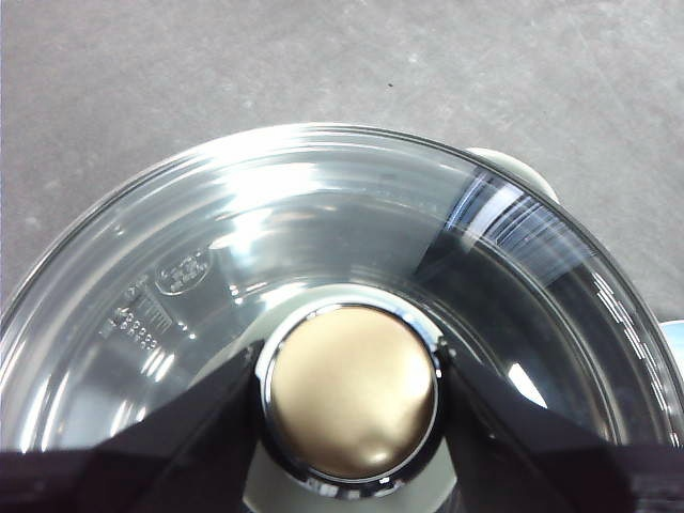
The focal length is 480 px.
Q: The surface at (270, 257) to the surface at (369, 223), how far?
A. 0.129 m
B. 0.231 m
C. 0.072 m
D. 0.040 m
A: D.
Q: Estimate the distance between the camera and the surface at (153, 188).
A. 0.169 m
B. 0.259 m
A: A.
Q: Can you tell how far the surface at (432, 220) is from the camera?
A. 0.182 m
B. 0.107 m
A: A.
Q: What distance separates the surface at (420, 325) from the camera?
A. 0.072 m
B. 0.114 m
A: B.
Q: How far does the camera sit from the surface at (173, 43)?
A. 1.038 m
B. 1.626 m
C. 0.662 m
D. 0.423 m
A: D.
Q: Camera-to-surface at (369, 223) range?
A. 0.186 m
B. 0.299 m
A: A.
